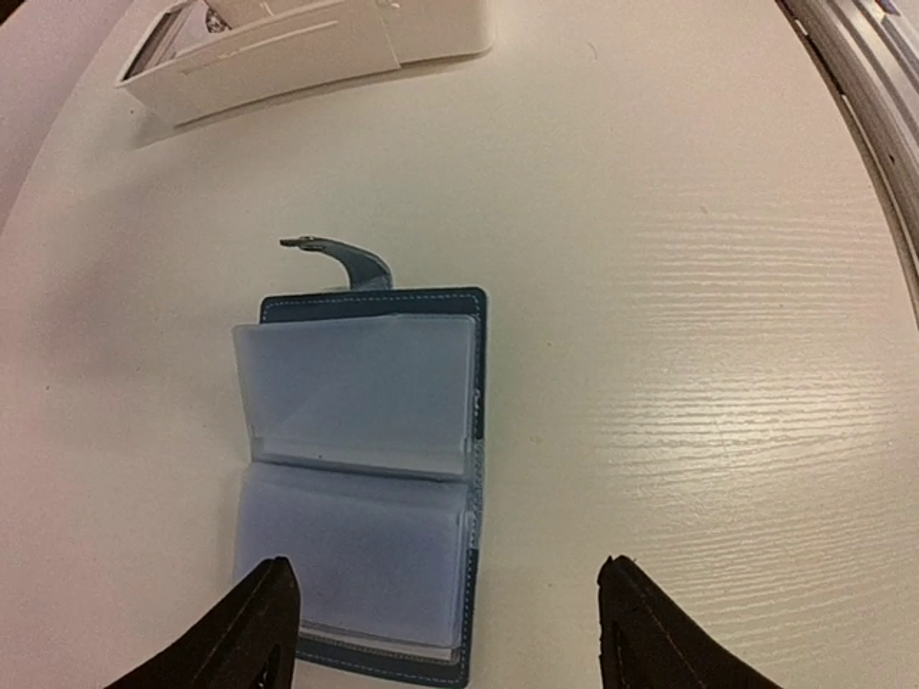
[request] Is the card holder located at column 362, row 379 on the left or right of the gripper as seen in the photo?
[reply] Left.
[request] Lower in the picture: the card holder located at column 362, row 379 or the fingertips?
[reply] The fingertips.
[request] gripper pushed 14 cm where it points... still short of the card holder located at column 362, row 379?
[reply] No.
